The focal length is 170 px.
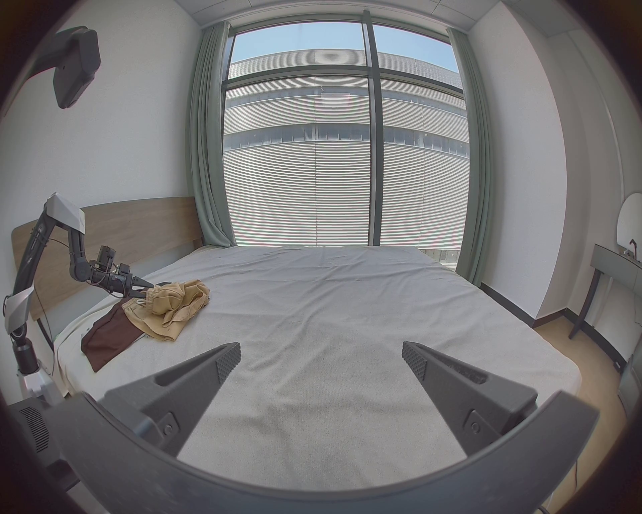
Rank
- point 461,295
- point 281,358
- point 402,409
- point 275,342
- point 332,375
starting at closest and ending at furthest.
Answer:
point 402,409
point 332,375
point 281,358
point 275,342
point 461,295

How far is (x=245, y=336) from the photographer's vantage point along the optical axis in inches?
18.16

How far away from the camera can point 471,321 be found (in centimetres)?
45.7

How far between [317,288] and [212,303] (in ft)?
1.44

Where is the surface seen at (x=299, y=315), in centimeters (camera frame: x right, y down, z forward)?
(-7.1, 19.6, 56.1)

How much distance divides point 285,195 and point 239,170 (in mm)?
500

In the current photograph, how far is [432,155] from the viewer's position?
1248 millimetres

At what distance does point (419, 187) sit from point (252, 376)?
1.69 m

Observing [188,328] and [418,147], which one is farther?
[418,147]

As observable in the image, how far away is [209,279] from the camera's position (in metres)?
0.80

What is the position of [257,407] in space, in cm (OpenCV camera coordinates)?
(-12.4, 29.7, 26.3)

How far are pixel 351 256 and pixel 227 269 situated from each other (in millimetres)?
794

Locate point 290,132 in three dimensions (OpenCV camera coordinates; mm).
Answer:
(-268, -1098, 1320)

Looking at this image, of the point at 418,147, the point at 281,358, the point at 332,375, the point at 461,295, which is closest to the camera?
the point at 332,375

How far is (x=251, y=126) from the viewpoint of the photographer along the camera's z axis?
4.218ft

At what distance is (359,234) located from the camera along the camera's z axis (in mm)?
1600

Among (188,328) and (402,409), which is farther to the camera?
(188,328)

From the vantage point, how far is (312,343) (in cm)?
44.1

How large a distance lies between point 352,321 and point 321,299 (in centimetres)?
17.2

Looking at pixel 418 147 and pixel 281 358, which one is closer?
pixel 281 358

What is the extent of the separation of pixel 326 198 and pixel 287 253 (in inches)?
24.44

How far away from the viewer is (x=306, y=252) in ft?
4.16

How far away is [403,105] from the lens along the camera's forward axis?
1.15 meters
